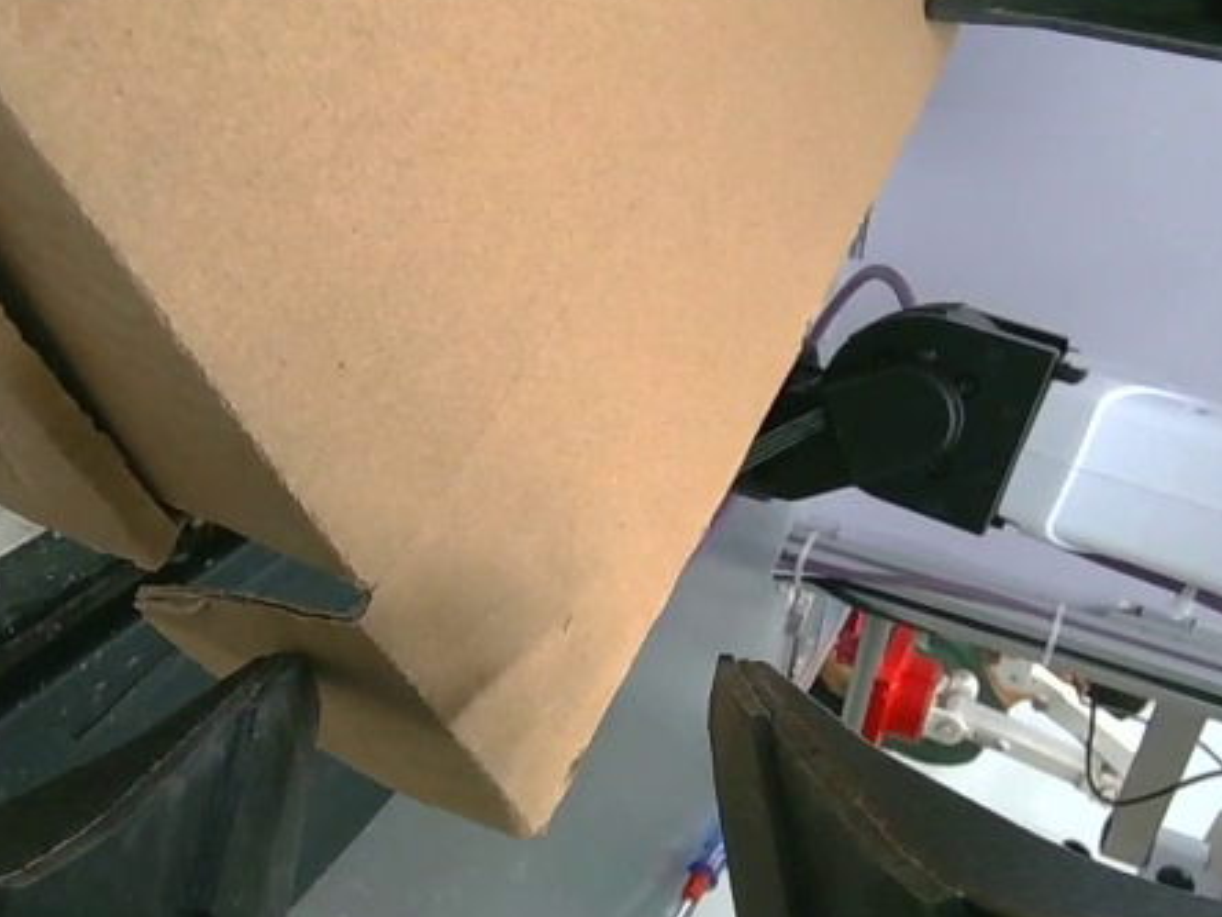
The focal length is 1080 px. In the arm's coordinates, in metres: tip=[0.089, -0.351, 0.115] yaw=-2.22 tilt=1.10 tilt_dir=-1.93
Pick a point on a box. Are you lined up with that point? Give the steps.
Box: pixel (425, 202)
Where the gripper would land if lowered vertically: (499, 677)
Gap right in the picture ≈ 0.003 m
Gap up in the picture ≈ 0.064 m
Picture right, in the arm's axes = (cos(yaw), sin(yaw)) = (cos(-2.22), sin(-2.22)) = (-0.605, -0.797)
Picture up, in the arm's axes = (-sin(yaw), cos(yaw)) = (0.797, -0.605)
Move = gap right × picture right + gap up × picture up = 0.003 × (-0.605, -0.797) + 0.064 × (0.797, -0.605) = (0.049, -0.041) m
Target = tip + move = (0.089, -0.351) + (0.049, -0.041) = (0.138, -0.392) m
Length of the move = √(0.049² + (-0.041)²) = 0.064 m
Lined up (within 0.02 m)? 0.064 ≥ 0.02, so no
